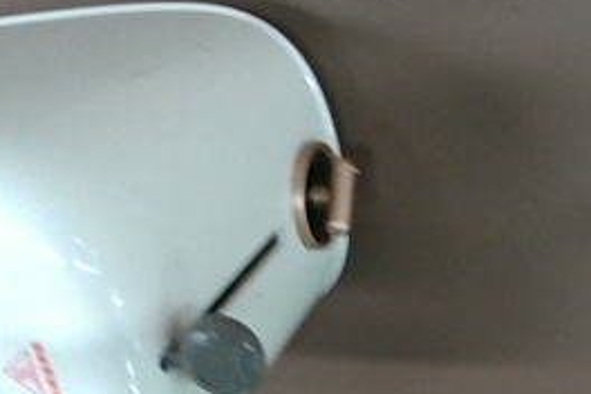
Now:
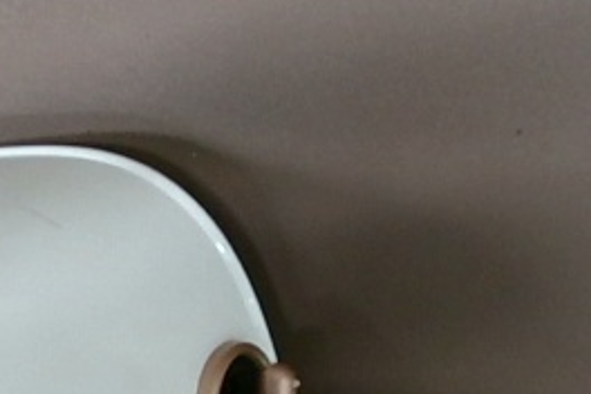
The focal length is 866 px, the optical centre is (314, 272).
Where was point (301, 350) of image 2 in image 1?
[357, 159]
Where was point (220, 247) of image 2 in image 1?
[308, 78]
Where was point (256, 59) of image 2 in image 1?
out of view
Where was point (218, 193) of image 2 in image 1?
[307, 43]
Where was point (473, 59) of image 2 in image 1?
out of view
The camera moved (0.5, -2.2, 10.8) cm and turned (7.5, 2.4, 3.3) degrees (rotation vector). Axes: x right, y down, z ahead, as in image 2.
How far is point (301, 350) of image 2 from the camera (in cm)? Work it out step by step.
Match in image 1: (357, 159)
Lens distortion: small
Without the rotation = (357, 159) rotated by (-7.5, -2.4, -3.3) degrees = (317, 272)
Parallax in y = 272 − 350 = -78 px
Pixels from centre = 272 − 272 = 0 px
Depth = (focal length × move down − pixels from centre × move ahead) / parallax = (866 × (-2.2) − 0 × 10.8) / (-78) = (-1905.2 − 0) / (-78) = -1905.2 / (-78) = 24.4 cm
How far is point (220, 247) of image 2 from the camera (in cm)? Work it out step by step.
Match in image 1: (308, 78)
Lens distortion: small
Without the rotation = (308, 78) rotated by (-7.5, -2.4, -3.3) degrees = (264, 196)
Parallax in y = 196 − 247 = -51 px
Pixels from centre = 196 − 272 = -76 px
Depth = (focal length × move down − pixels from centre × move ahead) / parallax = (866 × (-2.2) − (-76) × 10.8) / (-51) = (-1905.2 − (-820.8)) / (-51) = -1084.4 / (-51) = 21.3 cm
